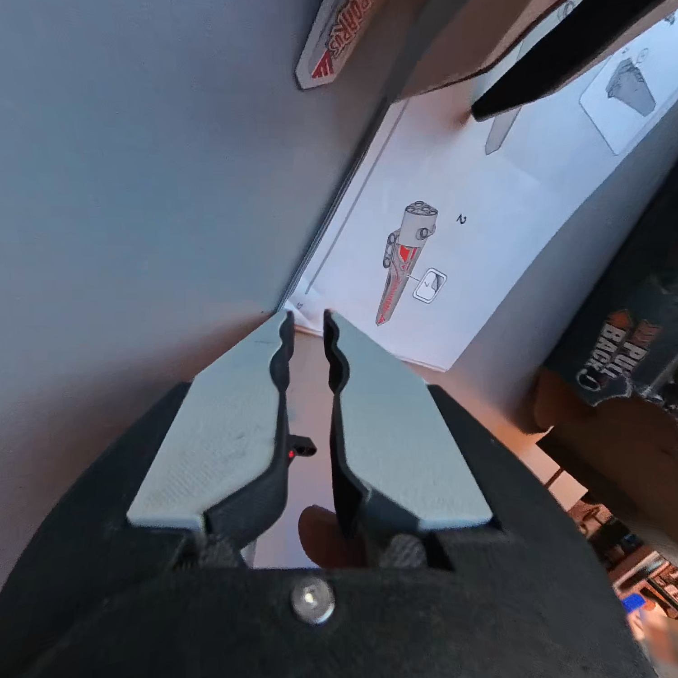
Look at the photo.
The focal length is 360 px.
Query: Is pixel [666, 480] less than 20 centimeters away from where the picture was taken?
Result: No
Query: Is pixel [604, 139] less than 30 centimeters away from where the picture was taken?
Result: Yes
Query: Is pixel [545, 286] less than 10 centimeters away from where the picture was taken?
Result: No
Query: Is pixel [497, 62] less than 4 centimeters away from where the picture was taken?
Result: No
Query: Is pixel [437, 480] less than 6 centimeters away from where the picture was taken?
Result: No
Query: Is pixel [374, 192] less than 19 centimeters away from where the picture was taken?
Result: Yes
